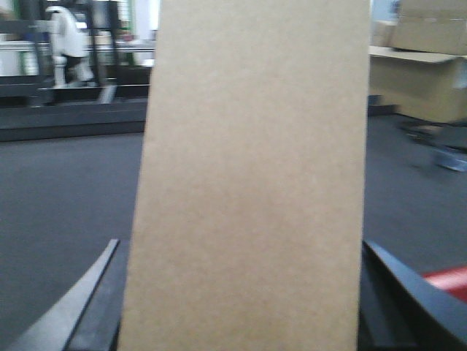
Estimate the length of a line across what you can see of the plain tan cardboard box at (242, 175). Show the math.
Physical size ≈ 5.8 cm
Opposite edges: (140, 171), (363, 180)
Apparent size = sqrt((363 - 140)^2 + (180 - 171)^2) = 223 px
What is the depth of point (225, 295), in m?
0.099
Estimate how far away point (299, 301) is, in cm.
9.7
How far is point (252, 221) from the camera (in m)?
0.105
